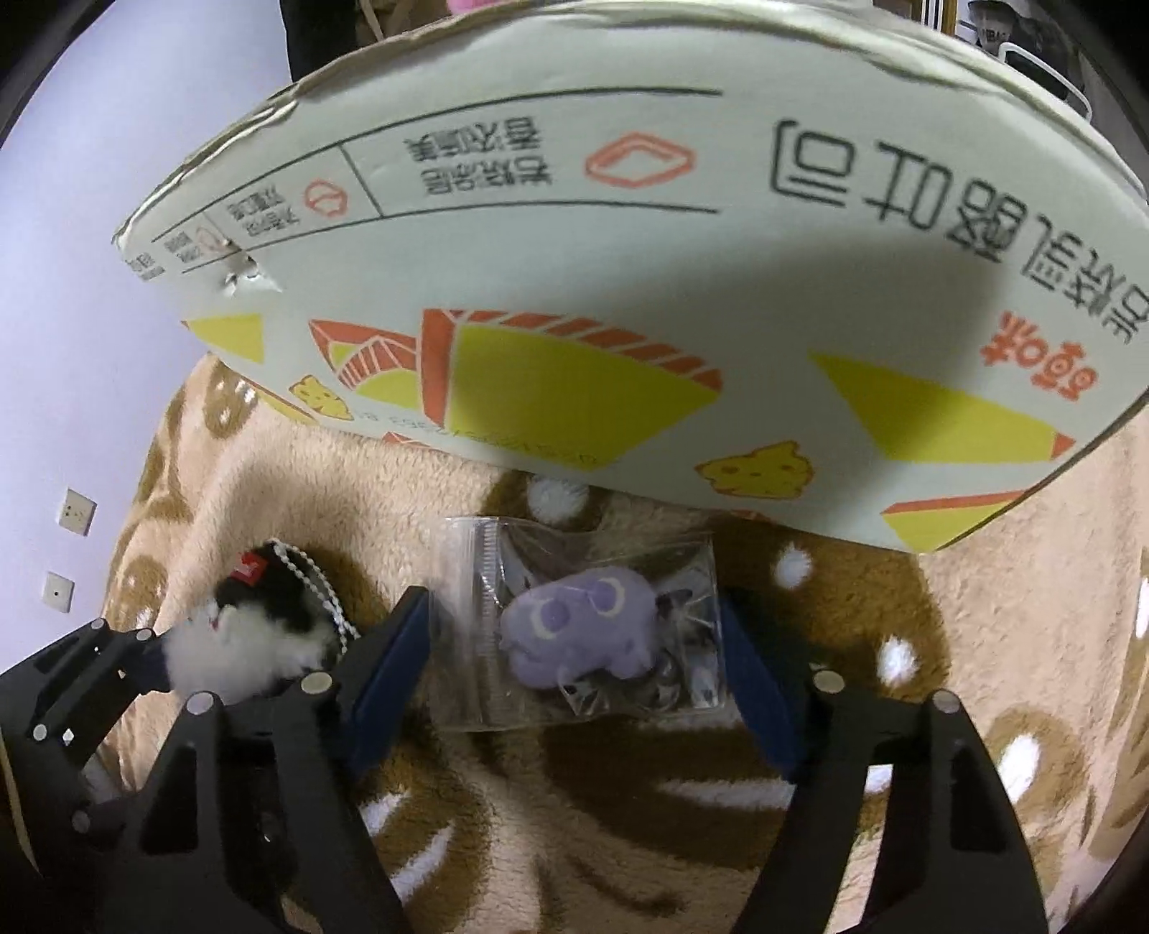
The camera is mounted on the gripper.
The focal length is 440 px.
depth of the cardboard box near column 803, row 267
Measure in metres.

0.039

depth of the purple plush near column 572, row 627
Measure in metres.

0.105

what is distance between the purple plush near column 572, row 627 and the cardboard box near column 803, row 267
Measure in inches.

3.6

